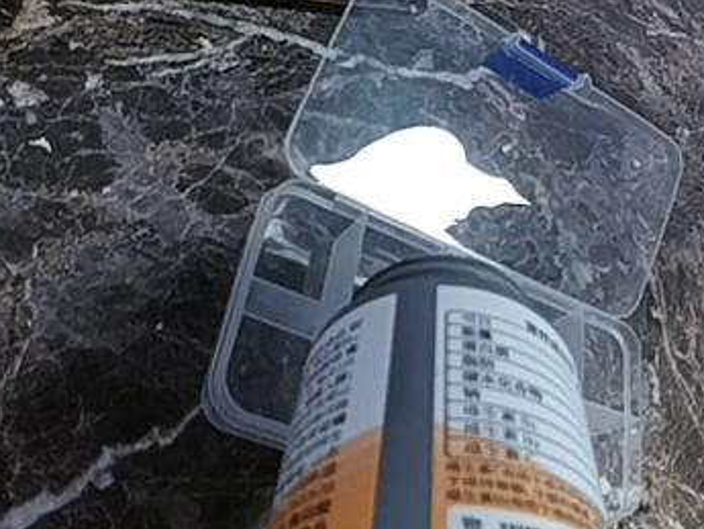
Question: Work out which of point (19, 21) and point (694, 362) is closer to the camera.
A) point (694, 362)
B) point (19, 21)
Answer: B

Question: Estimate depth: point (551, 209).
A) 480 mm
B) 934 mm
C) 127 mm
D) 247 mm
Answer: D

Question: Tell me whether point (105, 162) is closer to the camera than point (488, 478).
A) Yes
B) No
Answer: B

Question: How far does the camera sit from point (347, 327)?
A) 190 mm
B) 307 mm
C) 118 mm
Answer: C

